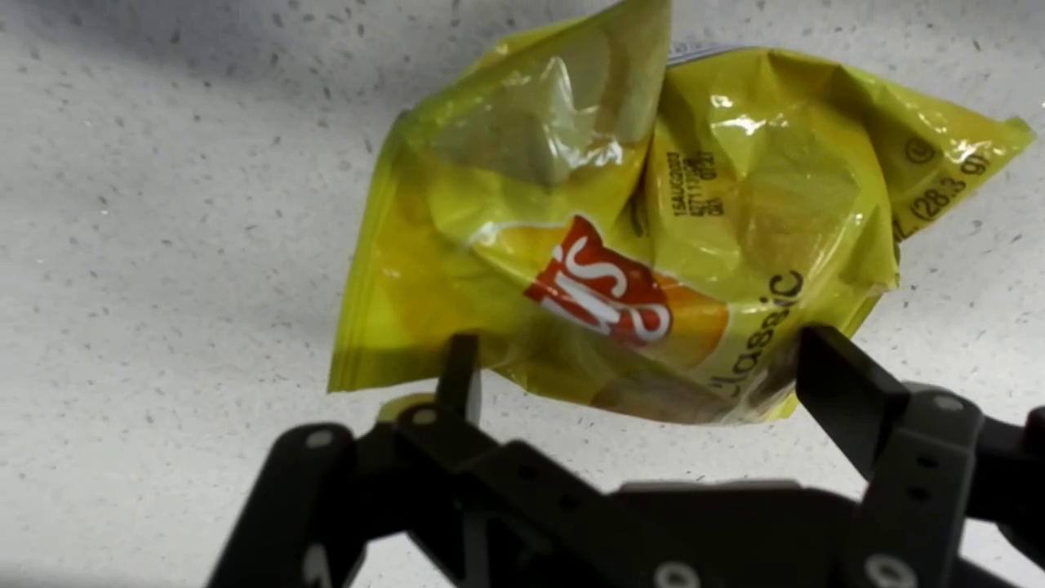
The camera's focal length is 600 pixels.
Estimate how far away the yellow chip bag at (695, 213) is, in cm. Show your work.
True span ≈ 12.4 cm
Endpoints: (372, 183), (911, 233)
Apparent span = sqrt((911 - 372)^2 + (233 - 183)^2) = 541 px
Depth = focal length * true span / apparent span = 600 * 12.4 / 541 = 13.8 cm
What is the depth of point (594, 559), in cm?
7.1
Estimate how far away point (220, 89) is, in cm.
15.9
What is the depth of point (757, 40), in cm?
14.6
